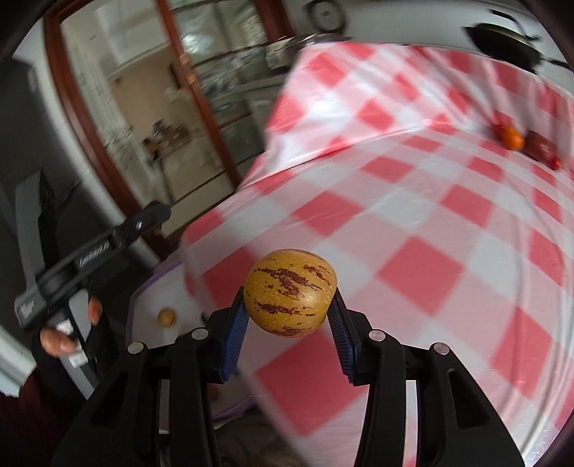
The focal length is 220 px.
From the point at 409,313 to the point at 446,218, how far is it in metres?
0.108

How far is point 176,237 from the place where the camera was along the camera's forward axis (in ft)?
5.134

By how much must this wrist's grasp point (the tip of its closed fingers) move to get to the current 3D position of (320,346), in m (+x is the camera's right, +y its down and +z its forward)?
(0.020, 0.034, 0.002)

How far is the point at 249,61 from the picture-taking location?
119.8 centimetres

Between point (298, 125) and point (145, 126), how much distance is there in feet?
9.490

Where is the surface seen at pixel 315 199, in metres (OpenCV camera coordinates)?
(0.031, -0.043, 0.243)

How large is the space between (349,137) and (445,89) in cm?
29.1

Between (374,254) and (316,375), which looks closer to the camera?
(316,375)

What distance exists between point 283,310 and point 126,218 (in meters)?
1.536

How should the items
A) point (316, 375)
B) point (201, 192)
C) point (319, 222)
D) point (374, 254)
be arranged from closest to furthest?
point (316, 375) → point (374, 254) → point (319, 222) → point (201, 192)

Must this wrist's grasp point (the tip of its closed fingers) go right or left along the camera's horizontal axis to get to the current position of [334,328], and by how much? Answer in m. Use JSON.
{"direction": "right", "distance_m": 0.020}

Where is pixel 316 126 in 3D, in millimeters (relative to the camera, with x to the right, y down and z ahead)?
(41, -163, 293)

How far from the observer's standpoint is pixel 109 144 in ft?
4.110

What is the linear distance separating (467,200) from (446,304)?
134mm

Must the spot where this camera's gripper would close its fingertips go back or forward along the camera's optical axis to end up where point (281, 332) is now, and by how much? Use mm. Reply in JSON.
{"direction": "back", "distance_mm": 36}

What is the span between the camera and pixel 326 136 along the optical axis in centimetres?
29.7

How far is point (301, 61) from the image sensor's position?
0.834 ft

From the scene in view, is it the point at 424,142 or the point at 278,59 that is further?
the point at 278,59

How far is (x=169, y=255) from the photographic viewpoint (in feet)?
4.841

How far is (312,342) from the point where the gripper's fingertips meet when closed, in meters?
0.036

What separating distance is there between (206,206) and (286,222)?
5.539 ft

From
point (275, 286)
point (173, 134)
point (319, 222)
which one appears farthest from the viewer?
point (173, 134)

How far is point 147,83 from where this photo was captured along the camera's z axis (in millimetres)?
1831

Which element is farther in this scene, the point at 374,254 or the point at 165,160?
the point at 165,160

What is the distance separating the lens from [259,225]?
23.7 cm

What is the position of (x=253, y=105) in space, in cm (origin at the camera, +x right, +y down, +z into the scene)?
(-21.4, -82.1, 117.7)

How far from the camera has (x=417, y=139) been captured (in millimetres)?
297
